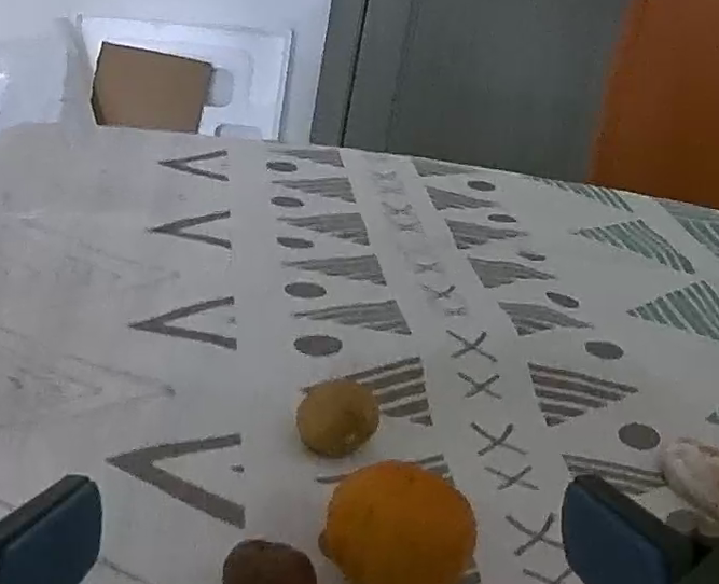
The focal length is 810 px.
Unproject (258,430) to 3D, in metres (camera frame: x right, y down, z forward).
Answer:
(-0.035, 0.048, 0.271)

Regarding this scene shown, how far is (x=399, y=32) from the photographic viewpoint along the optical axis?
1657 millimetres

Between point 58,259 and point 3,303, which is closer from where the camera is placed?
point 3,303

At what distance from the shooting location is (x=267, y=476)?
0.255 metres

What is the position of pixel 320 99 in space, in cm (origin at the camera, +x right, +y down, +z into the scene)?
(-8.4, -42.0, 171.6)

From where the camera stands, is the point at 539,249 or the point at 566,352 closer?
the point at 566,352

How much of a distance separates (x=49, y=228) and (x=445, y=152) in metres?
1.493

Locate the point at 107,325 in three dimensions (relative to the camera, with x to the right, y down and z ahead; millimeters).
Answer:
(-101, 14, 310)

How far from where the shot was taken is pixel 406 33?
65.28 inches

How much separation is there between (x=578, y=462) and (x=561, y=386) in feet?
0.141

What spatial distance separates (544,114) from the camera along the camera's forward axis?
1770mm

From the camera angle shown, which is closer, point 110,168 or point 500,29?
point 110,168

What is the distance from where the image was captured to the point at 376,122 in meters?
1.751

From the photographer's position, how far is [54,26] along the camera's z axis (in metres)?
1.465

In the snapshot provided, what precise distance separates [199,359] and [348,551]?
0.374ft

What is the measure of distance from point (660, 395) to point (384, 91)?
4.834ft

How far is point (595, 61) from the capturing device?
1.716 m

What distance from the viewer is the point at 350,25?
1642 millimetres

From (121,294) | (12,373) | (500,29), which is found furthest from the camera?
(500,29)

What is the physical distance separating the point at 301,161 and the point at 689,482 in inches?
12.17

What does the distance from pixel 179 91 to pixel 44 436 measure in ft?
4.877

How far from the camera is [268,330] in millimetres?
321

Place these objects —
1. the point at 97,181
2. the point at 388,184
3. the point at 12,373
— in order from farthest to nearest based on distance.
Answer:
the point at 388,184 → the point at 97,181 → the point at 12,373
